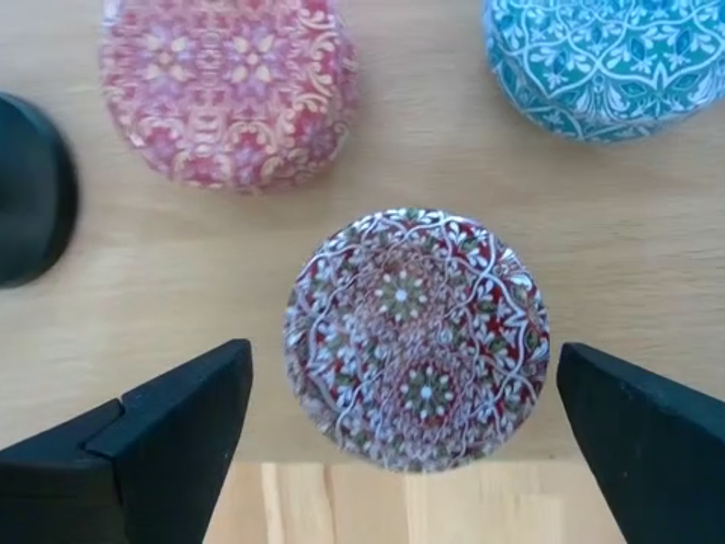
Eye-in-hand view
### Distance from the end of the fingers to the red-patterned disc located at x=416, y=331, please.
0.3 in

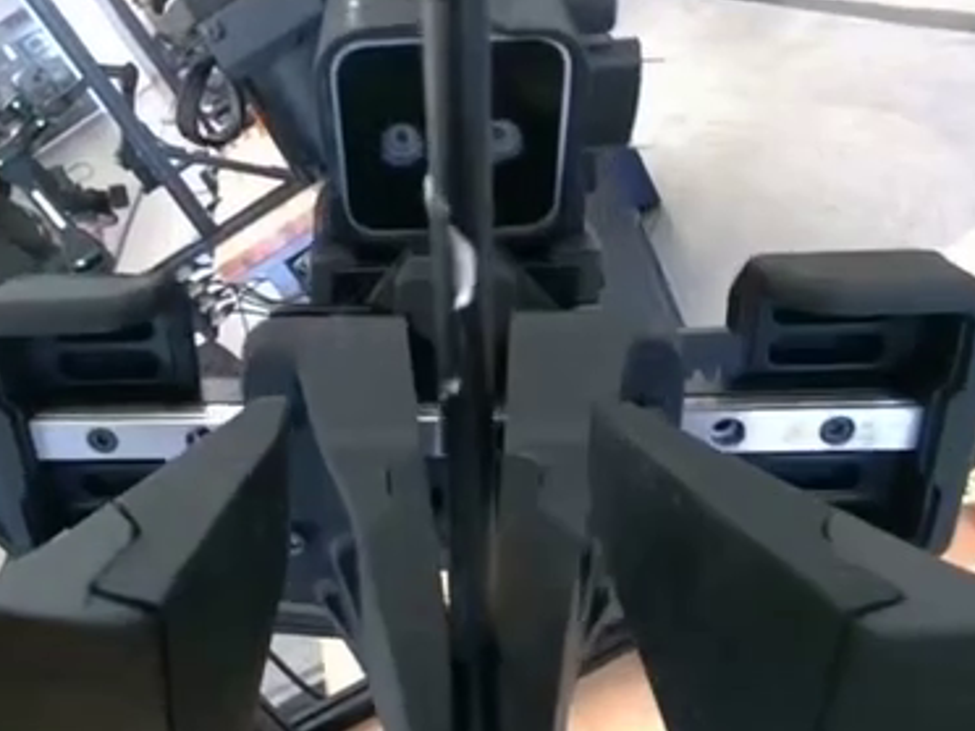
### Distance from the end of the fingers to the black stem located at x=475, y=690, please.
1.2 in

